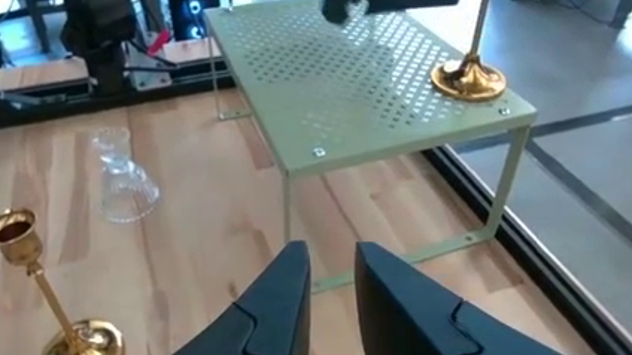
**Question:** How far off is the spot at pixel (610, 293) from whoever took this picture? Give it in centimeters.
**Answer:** 150 cm

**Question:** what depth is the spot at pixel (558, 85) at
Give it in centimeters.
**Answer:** 247 cm

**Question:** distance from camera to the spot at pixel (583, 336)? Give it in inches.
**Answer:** 17 in

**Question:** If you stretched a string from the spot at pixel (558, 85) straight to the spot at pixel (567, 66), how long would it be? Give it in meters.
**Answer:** 0.25 m

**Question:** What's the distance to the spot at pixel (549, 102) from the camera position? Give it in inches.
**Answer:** 93 in

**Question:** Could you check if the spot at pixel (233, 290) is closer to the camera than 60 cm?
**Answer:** yep

